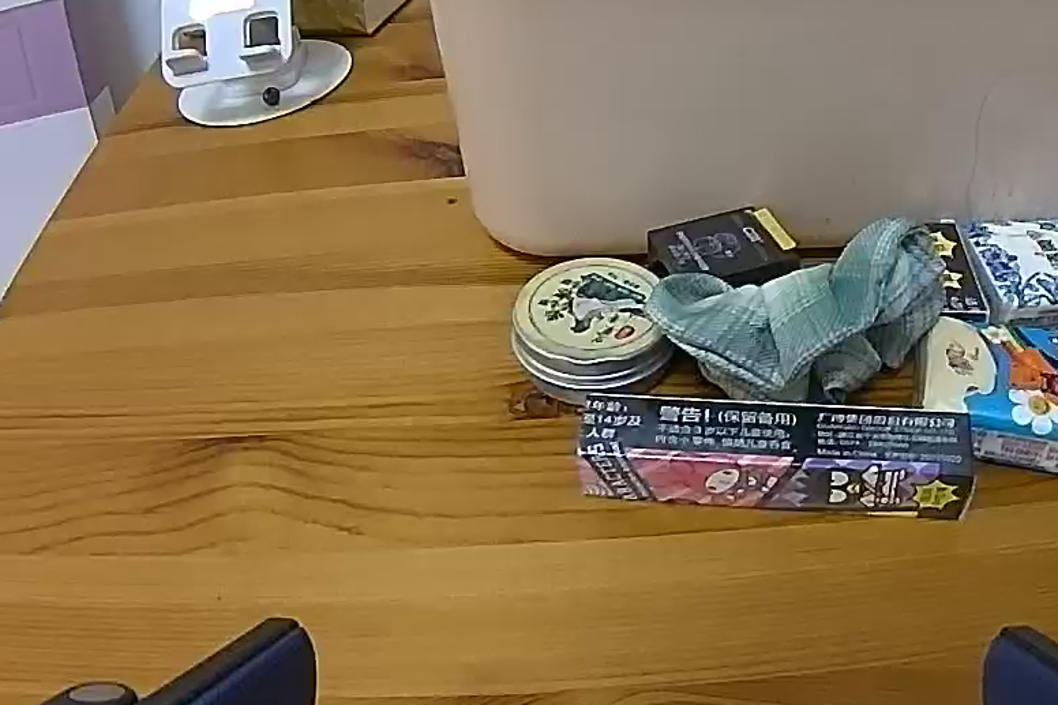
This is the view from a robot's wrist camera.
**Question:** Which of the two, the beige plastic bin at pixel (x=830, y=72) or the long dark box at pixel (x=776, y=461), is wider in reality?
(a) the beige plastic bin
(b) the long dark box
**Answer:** a

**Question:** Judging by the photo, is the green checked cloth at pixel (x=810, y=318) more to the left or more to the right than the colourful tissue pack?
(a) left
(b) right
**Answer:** a

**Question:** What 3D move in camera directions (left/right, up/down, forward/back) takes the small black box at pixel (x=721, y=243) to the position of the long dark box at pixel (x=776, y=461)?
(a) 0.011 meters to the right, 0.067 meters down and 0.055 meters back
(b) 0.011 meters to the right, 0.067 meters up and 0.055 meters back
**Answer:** a

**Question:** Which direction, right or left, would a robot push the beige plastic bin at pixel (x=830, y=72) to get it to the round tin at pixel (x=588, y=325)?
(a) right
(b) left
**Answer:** b

